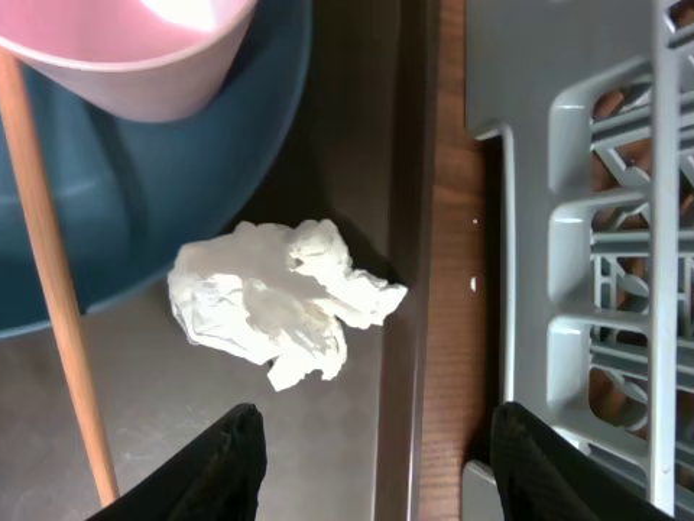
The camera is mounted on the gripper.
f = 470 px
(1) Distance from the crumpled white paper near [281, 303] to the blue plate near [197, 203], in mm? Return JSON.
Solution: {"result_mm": 45}
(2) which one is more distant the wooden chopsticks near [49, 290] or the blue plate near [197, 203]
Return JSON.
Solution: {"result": "blue plate"}
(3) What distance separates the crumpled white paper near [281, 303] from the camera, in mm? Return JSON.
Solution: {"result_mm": 157}
